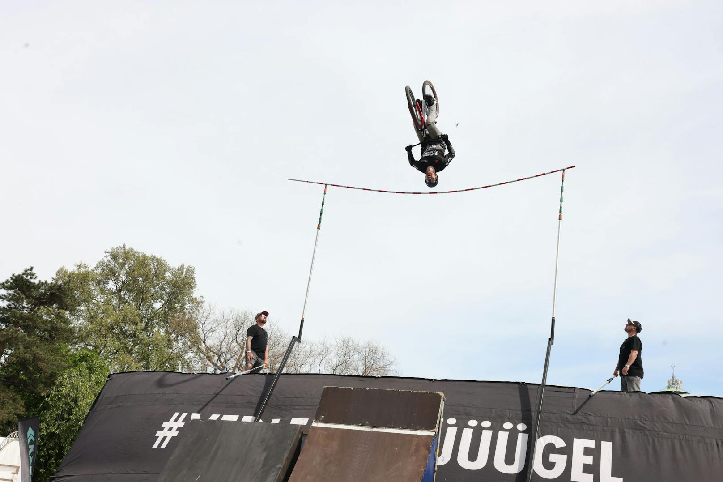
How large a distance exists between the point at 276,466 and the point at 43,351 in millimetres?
22515

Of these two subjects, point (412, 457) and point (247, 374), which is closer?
point (412, 457)

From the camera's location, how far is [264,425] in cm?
591

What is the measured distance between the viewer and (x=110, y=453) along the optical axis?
26.8 feet

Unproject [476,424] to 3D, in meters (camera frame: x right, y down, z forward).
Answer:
(1.31, 2.09, 7.04)

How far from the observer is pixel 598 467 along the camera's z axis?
6250 millimetres

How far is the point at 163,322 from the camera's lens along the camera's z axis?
110ft

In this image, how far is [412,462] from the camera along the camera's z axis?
524 cm

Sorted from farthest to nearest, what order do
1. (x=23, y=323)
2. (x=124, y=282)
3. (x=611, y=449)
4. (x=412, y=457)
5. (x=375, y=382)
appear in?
(x=124, y=282) → (x=23, y=323) → (x=375, y=382) → (x=611, y=449) → (x=412, y=457)

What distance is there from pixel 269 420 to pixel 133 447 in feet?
6.05

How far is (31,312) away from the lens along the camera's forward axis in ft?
82.5

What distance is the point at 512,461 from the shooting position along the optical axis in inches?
257

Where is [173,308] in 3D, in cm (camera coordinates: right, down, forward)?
(-1033, 372, 3391)

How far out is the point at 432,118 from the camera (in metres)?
9.56

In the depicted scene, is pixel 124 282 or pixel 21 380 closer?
pixel 21 380

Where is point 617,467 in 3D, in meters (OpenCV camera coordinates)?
(2.58, 2.29, 6.20)

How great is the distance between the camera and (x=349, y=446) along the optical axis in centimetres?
562

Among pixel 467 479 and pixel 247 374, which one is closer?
pixel 467 479

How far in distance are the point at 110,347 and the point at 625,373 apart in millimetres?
27331

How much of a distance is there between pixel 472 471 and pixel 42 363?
22566 millimetres

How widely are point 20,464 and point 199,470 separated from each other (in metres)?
8.96

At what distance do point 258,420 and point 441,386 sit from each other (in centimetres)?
239

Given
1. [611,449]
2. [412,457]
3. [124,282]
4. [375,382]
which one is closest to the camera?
[412,457]
